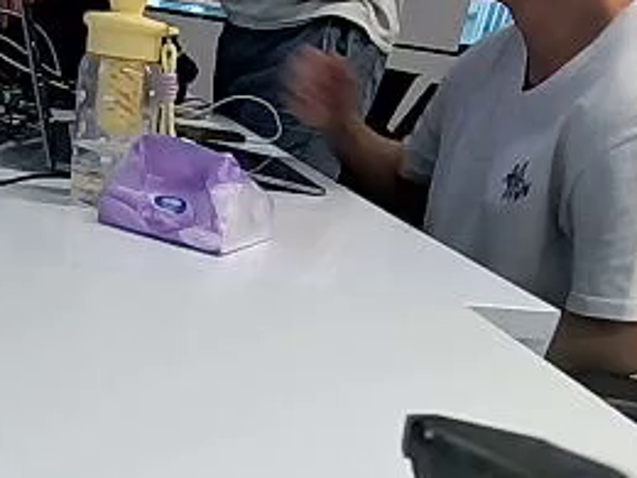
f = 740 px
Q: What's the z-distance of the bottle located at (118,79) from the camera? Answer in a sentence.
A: From the viewpoint of this photo, the bottle located at (118,79) is 64.3 centimeters away.
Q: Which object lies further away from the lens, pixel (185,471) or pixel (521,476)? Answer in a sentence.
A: Depth comparison of pixel (185,471) and pixel (521,476): the farther is pixel (185,471).
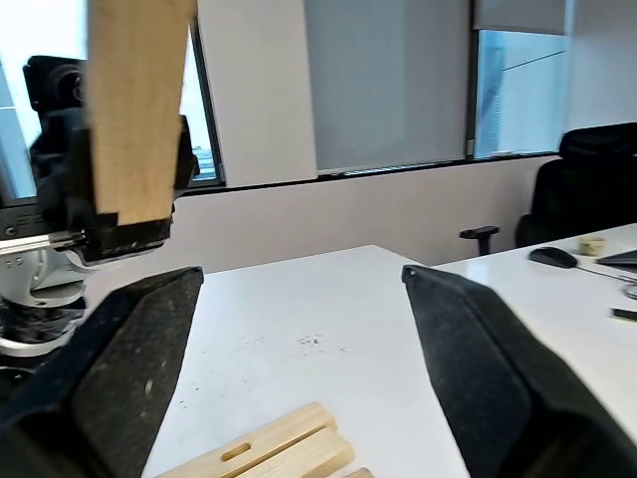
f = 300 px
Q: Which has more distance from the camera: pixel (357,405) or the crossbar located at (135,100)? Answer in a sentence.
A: As for the crossbar located at (135,100) and pixel (357,405), the farther away is pixel (357,405).
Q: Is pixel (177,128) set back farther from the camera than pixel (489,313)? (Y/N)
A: Y
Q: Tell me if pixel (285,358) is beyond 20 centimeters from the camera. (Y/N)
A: Y
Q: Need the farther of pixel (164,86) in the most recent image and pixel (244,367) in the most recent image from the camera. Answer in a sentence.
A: Of pixel (164,86) in the most recent image and pixel (244,367) in the most recent image, the one sitting further away is pixel (244,367) in the most recent image.
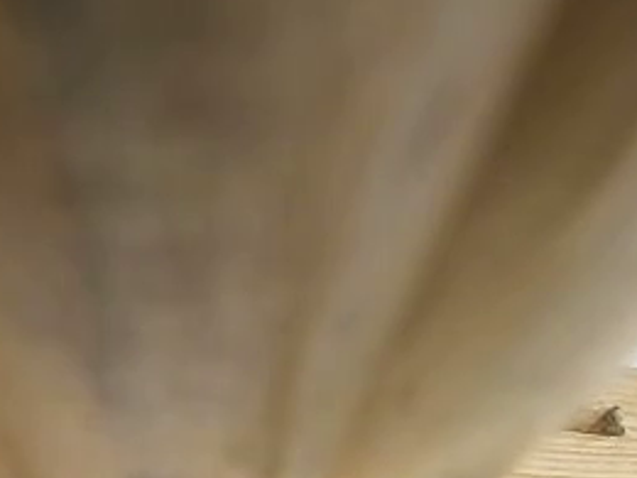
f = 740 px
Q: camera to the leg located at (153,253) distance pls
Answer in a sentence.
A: From where the picture was taken, the leg located at (153,253) is about 4.6 centimeters away.
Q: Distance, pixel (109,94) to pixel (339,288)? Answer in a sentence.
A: The vector from pixel (109,94) to pixel (339,288) has a length of 1.9 centimeters.
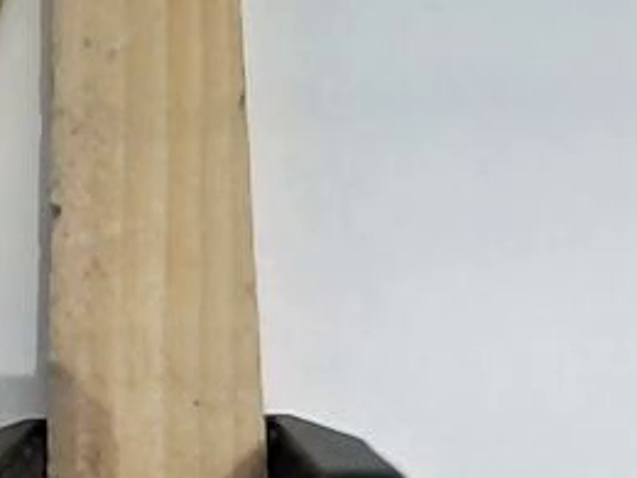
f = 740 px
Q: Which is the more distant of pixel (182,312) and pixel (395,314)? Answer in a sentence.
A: Of the pair pixel (182,312) and pixel (395,314), the one farther out is pixel (395,314).
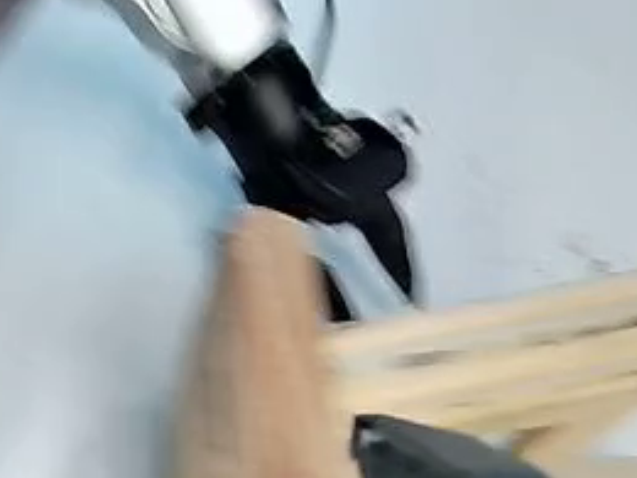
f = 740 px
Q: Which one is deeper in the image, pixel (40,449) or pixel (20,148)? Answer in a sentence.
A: Between pixel (20,148) and pixel (40,449), the object deeper in the scene is pixel (20,148).
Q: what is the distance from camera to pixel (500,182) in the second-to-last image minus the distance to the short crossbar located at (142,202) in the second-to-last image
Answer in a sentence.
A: How much farther pixel (500,182) in the second-to-last image is than the short crossbar located at (142,202) in the second-to-last image from the camera: 2.6 centimeters.
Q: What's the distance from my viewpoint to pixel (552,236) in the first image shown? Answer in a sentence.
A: Pixel (552,236) in the first image shown appears at a camera distance of 85.4 centimeters.
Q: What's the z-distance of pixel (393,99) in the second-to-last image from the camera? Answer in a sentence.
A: The camera is separated from pixel (393,99) in the second-to-last image by 13.7 centimeters.
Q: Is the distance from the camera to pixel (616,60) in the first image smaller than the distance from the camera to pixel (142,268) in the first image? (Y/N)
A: N
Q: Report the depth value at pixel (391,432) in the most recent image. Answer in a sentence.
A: Pixel (391,432) in the most recent image has a depth from the camera of 9.2 centimeters.
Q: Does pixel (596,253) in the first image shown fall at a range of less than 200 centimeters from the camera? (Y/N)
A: Y
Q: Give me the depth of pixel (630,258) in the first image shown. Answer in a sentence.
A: From where the picture was taken, pixel (630,258) in the first image shown is about 77.4 centimeters away.
